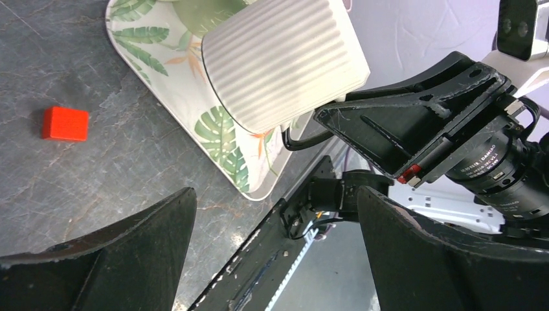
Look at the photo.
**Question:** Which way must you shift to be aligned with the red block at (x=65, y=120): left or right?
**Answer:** Left.

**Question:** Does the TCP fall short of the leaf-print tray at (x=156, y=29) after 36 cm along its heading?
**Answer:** No.

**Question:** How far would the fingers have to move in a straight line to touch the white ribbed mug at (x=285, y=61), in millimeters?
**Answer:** 81 mm.

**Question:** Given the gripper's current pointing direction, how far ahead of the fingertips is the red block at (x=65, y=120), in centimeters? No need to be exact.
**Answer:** 8 cm.

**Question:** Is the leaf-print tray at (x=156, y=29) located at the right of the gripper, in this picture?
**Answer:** No.

